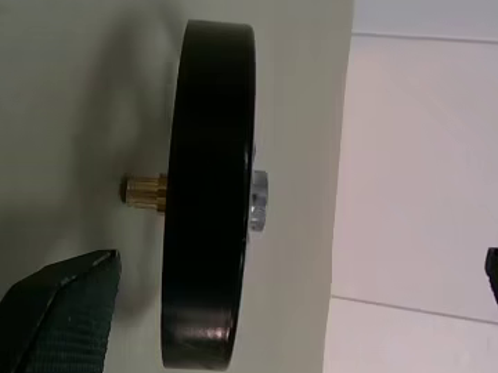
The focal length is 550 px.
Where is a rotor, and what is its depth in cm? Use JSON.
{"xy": [209, 195], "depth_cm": 10.8}
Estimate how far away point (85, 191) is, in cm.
12.6
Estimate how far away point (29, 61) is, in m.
0.103
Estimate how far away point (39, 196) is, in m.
0.110
